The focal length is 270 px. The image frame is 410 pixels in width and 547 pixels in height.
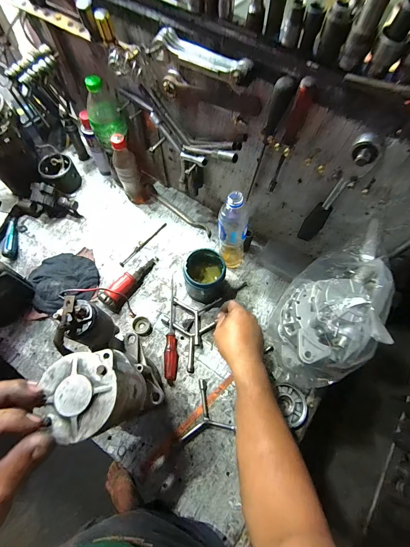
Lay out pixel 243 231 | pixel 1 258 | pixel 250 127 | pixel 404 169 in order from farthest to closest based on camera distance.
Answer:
pixel 1 258 > pixel 243 231 > pixel 250 127 > pixel 404 169

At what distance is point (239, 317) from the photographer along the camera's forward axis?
1.562 feet

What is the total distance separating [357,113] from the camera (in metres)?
0.343

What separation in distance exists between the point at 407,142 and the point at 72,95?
2.333ft

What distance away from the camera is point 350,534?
3.729 ft

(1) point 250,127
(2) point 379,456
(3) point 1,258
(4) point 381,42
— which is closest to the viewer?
(4) point 381,42

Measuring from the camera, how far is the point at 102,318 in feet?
1.262

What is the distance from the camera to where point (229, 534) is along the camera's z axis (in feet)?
1.511

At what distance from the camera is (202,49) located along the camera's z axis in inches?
15.19

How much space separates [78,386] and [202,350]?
35.6 cm

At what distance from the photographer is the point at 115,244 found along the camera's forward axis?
0.689m

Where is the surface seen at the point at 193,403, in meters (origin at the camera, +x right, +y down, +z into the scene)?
(-0.023, 0.263, 0.542)

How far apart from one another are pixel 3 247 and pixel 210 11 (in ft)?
2.138

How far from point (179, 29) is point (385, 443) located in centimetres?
167.3

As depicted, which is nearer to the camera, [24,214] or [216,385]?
[216,385]

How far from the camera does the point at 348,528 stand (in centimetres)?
116.0

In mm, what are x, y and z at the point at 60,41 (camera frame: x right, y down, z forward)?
(-298, -476, 549)

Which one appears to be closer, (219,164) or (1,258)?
(219,164)

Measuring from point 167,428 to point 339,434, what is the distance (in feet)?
4.746

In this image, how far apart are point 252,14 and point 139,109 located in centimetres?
31.4

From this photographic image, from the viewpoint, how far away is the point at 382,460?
119.1 centimetres

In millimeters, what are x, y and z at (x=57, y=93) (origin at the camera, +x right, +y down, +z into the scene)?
(-350, -425, 631)

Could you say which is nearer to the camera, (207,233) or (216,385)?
(216,385)
